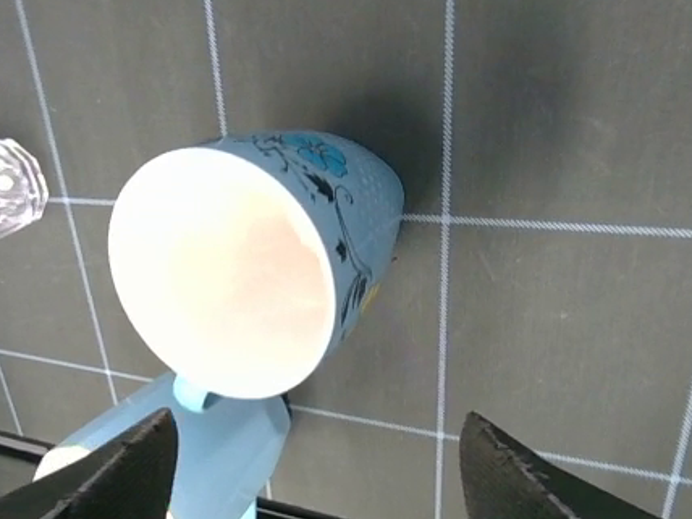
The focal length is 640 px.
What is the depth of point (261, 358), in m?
0.206
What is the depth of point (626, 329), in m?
0.253
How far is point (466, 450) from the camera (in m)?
0.139
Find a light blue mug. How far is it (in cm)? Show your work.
Pixel: (253, 241)
Endpoints: (248, 135), (270, 396)
Size in pixels = sqrt((270 - 248)**2 + (396 - 135)**2) = 262 px
Real size ~ 8.1 cm
Distance = focal length * real size / size in pixels = 640 * 8.1 / 262 = 19.8 cm
